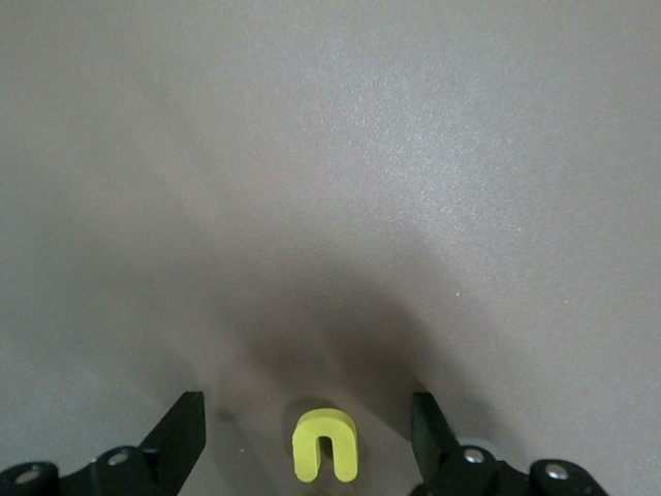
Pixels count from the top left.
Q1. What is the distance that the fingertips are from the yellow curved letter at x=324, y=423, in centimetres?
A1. 2.0 cm

